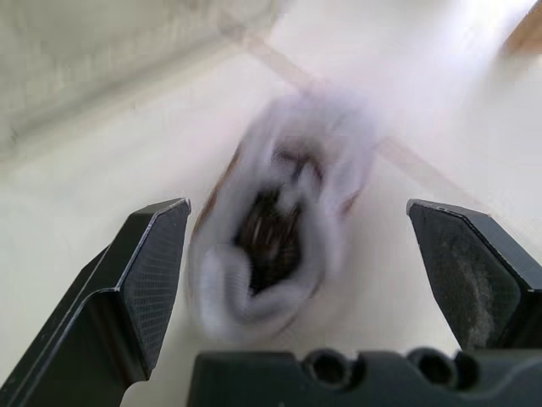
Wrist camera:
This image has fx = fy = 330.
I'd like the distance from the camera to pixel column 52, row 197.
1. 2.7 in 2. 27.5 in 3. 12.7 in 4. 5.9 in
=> 4.
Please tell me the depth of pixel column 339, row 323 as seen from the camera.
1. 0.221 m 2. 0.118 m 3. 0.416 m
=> 2.
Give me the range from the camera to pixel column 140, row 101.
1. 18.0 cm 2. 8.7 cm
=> 1.
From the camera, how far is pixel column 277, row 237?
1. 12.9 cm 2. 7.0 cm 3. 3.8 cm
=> 1.
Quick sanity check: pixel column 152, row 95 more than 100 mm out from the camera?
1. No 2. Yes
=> 2.
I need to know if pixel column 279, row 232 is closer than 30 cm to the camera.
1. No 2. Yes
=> 2.
